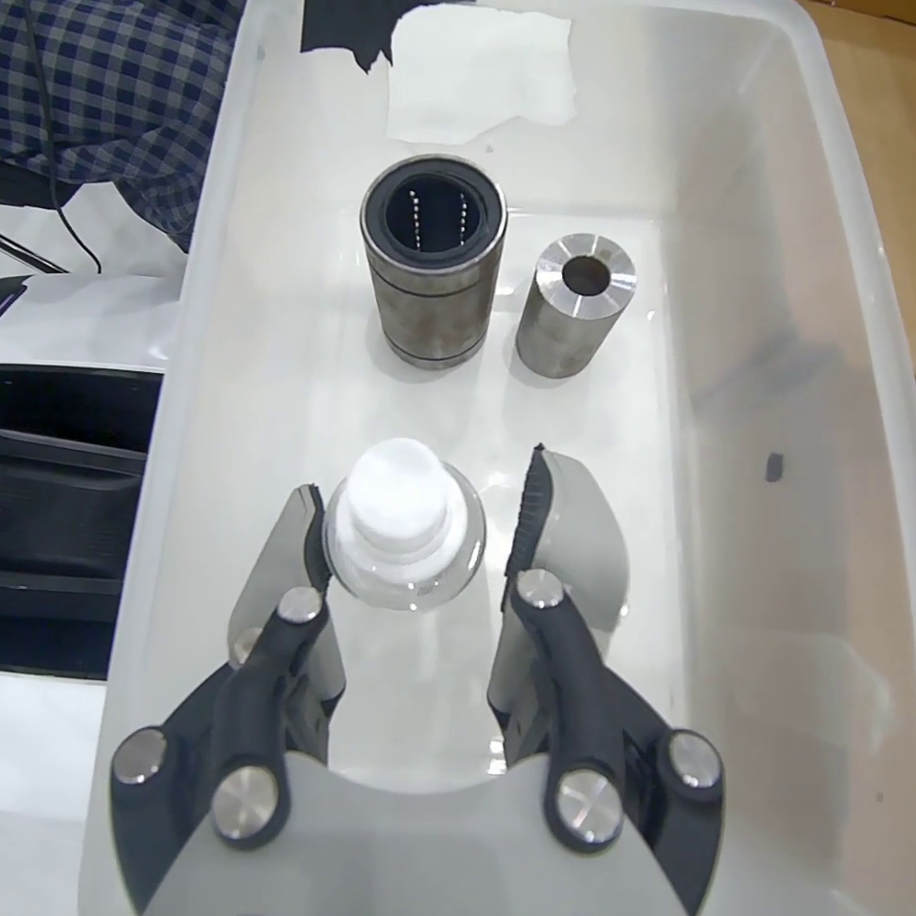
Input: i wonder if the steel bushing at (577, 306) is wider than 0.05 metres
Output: no
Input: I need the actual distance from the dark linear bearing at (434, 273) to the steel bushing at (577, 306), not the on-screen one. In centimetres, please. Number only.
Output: 5.7
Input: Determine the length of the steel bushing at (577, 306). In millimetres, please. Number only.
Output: 61
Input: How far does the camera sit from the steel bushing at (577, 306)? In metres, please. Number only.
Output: 0.169
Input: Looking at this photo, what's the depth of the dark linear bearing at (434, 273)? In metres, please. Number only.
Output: 0.152
